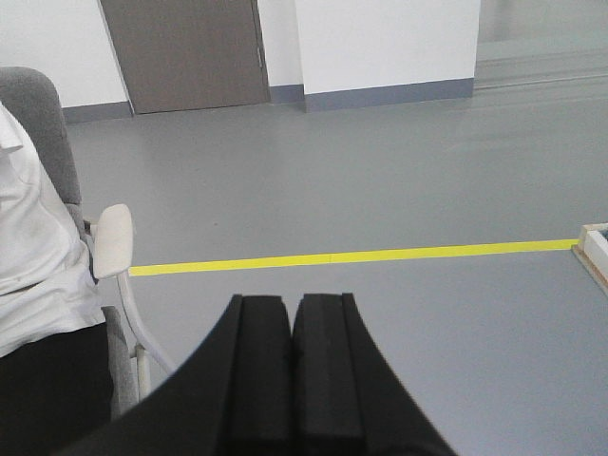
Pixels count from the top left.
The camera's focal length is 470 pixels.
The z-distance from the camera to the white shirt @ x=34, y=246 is 67 cm.
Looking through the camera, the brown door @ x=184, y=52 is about 293 cm away.
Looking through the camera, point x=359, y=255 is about 159 cm away.
